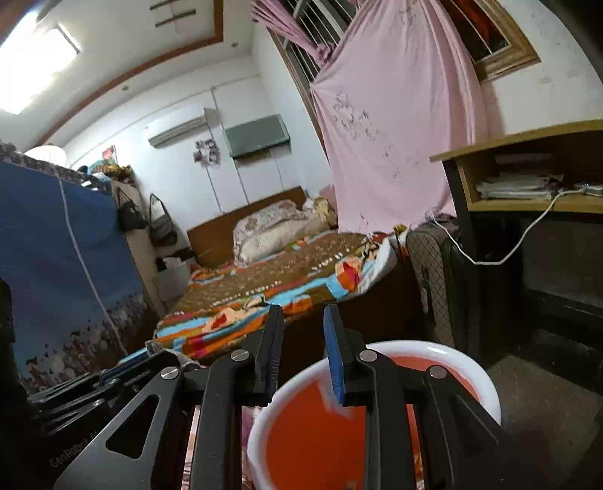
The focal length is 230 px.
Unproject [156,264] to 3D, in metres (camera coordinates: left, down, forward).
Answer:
(1.544, 0.143, 2.185)

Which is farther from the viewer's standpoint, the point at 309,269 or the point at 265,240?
the point at 265,240

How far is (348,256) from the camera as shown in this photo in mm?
1068

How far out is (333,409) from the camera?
274 mm

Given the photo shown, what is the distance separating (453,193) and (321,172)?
174.1 centimetres

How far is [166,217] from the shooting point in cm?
232.0

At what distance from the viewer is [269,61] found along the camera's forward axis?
1.967 meters

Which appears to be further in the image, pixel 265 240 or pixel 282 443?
pixel 265 240

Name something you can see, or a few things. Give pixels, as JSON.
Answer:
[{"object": "pale blurred scrap", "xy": [337, 407]}, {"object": "blue wardrobe", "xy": [57, 264]}]

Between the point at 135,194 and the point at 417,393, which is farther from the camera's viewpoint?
the point at 135,194

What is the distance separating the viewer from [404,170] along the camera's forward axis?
103.8 centimetres

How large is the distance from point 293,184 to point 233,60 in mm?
2062

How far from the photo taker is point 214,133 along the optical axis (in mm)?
2398

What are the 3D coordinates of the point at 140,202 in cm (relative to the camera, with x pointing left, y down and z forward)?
(188.7, -58.4, 225.7)

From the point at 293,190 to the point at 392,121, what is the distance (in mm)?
1732

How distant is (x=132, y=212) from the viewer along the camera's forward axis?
1.665 metres

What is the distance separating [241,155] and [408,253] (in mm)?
2320

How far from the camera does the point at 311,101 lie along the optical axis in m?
1.657
